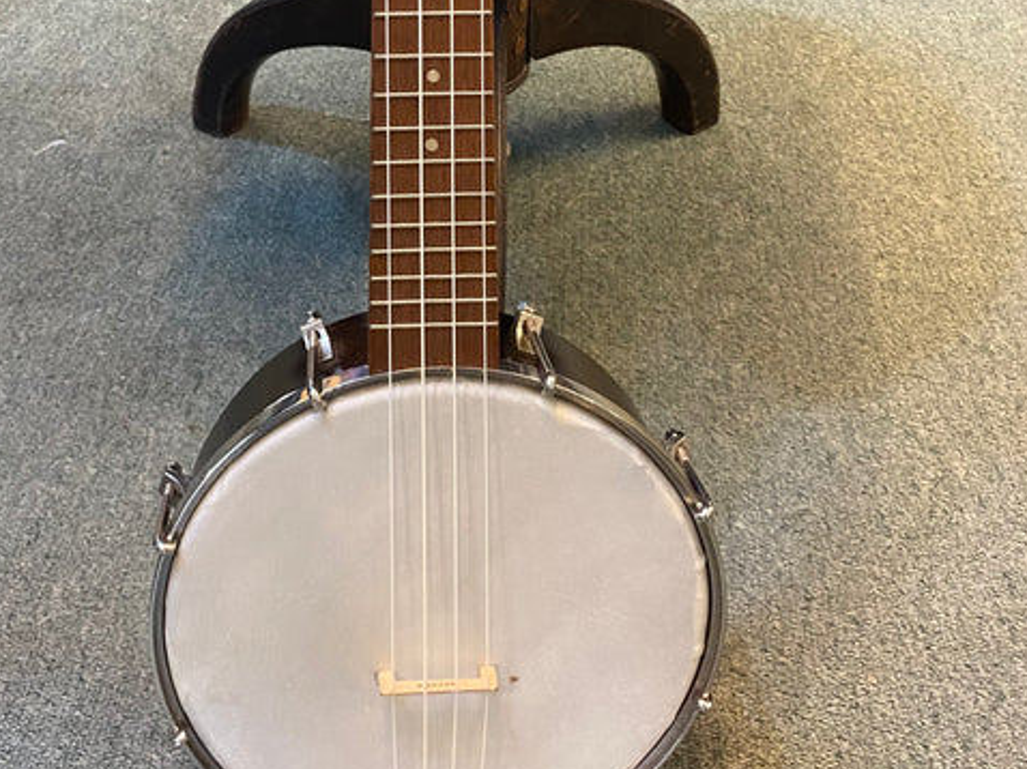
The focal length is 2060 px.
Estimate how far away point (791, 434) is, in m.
0.937
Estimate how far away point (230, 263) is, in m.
1.039
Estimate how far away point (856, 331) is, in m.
0.996
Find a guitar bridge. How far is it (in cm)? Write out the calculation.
Position in the image: (437, 684)
Edges: (379, 686), (497, 682)
Apparent span = √((497 - 379)² + (686 - 682)²) = 118 px
Physical span ≈ 4.1 cm
Distance = focal length · physical span / apparent span = 2060 · 4.1 / 118 = 71.6 cm
